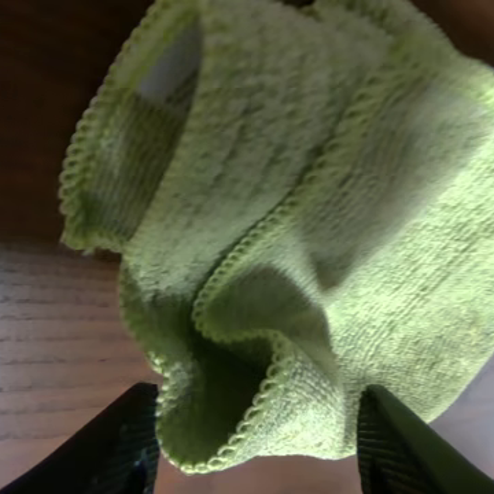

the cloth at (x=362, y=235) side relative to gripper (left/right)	Right.
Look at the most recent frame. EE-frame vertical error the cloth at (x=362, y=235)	27 mm up.
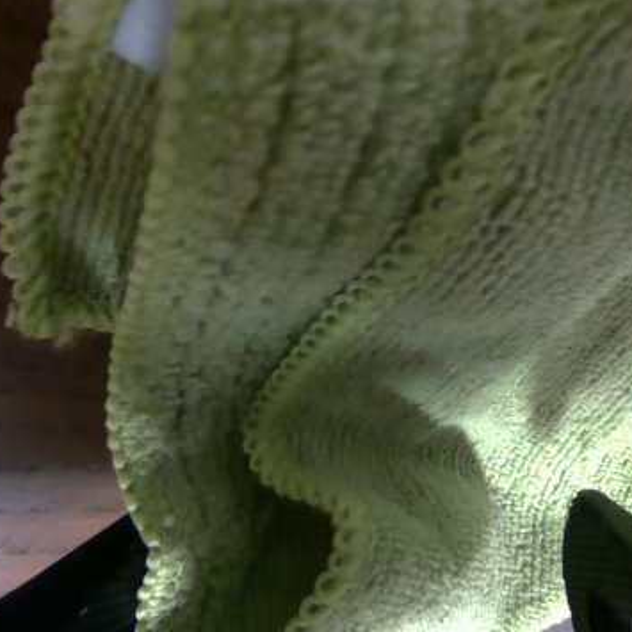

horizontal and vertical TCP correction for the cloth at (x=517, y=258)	22 mm to the right; 41 mm up.
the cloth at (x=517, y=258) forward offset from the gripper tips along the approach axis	11 mm.
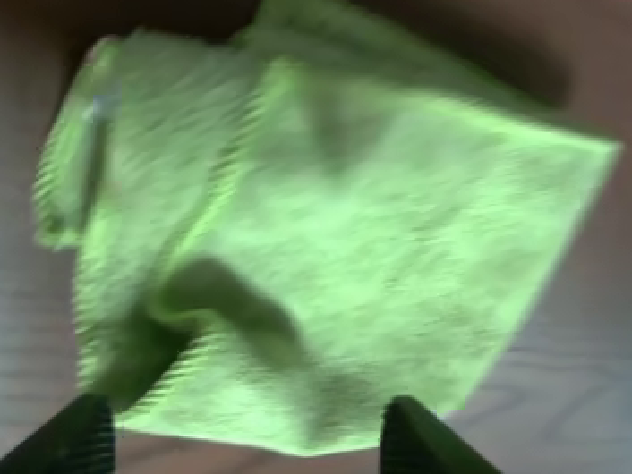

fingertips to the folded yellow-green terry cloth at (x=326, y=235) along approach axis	56 mm.
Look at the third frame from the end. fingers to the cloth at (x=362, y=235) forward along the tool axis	28 mm.
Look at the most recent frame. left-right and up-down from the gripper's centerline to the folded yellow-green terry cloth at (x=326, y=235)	22 mm to the right; 6 mm up.
